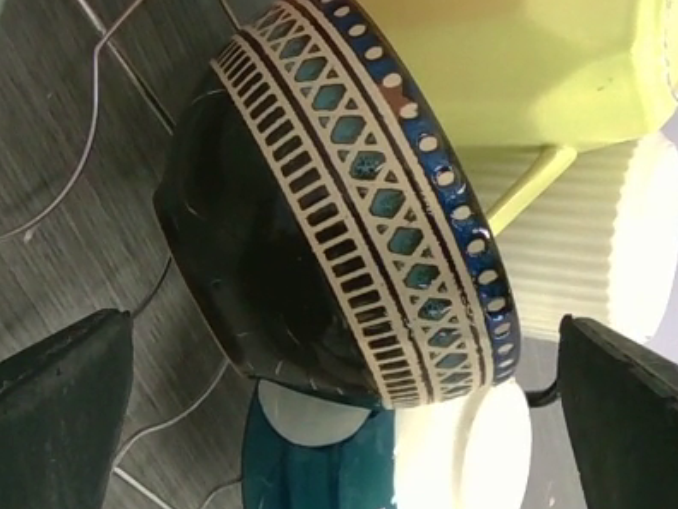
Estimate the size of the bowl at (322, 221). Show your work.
Real size ≈ 9.1 cm
Edge pixels: (226, 46), (423, 403)
Size in pixels = √((423 - 226)² + (403 - 46)²) = 408 px
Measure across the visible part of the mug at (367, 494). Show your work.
Real size ≈ 9.7 cm
Edge pixels: (241, 494), (522, 496)
Size in pixels = √((522 - 241)² + (496 - 494)²) = 281 px
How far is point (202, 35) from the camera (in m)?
0.27
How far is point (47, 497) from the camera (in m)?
0.11
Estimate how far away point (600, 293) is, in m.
0.25
